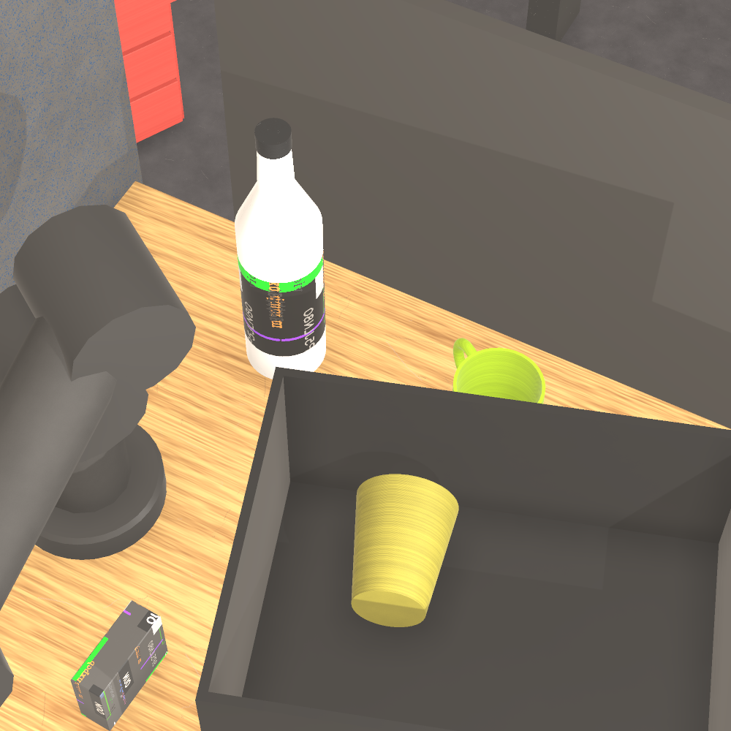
Prompt: Is pixel (x=270, y=94) in excess of 3.1 m from the lens? True or false?
Response: false

Prompt: Need the closer of the box at (x=120, y=665) and pixel (x=516, y=265) to the camera.
Response: Of pixel (x=516, y=265) and the box at (x=120, y=665), the one nearer the lens is the box at (x=120, y=665).

Prompt: the depth at pixel (x=394, y=476) in meters?
Response: From the lens, pixel (x=394, y=476) is about 1.45 m away.

